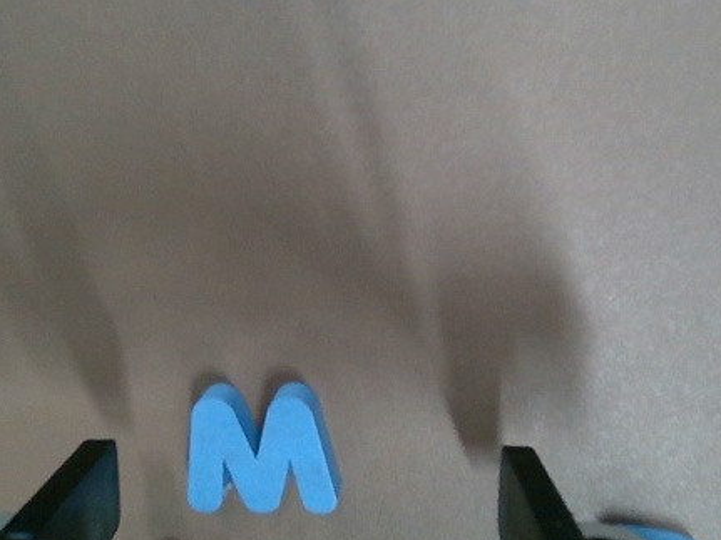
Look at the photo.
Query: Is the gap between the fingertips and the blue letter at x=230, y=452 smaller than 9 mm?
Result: no
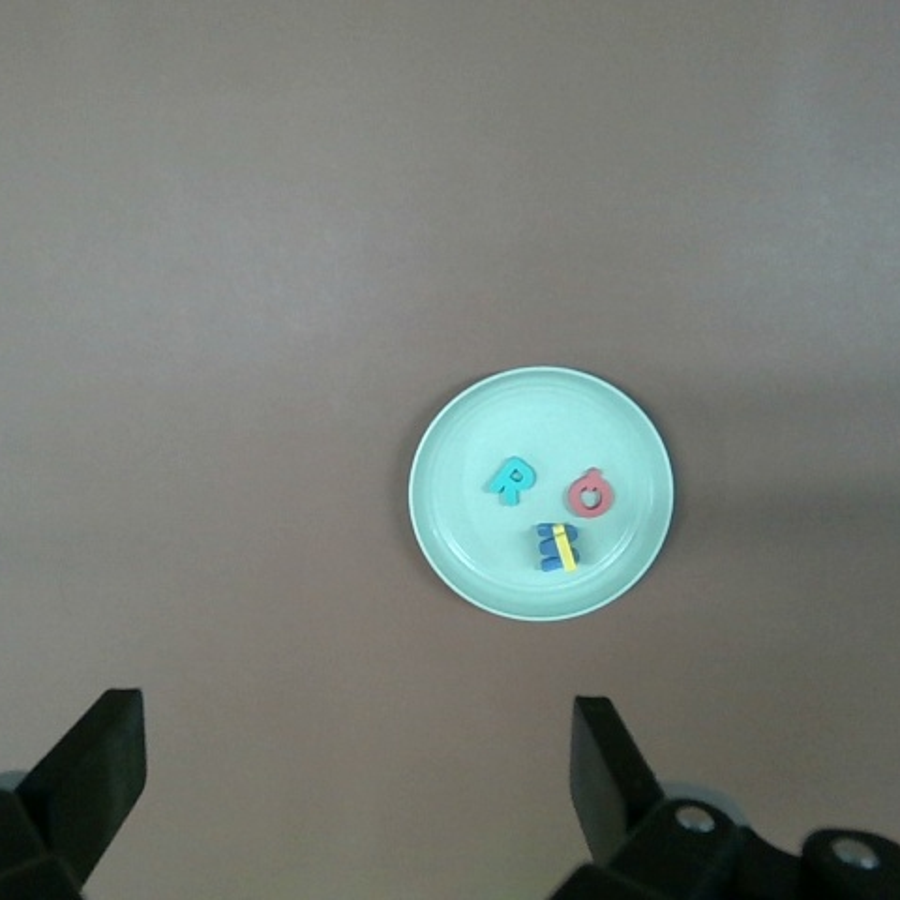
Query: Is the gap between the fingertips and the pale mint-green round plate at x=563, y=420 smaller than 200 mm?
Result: no
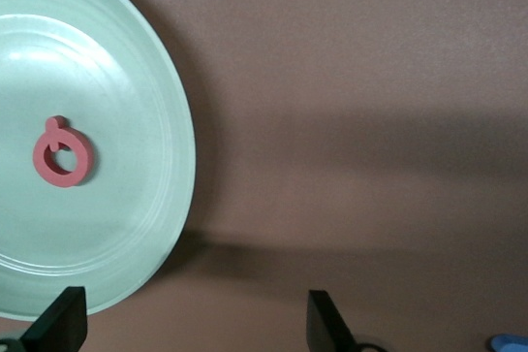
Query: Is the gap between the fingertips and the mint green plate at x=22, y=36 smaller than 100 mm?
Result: no
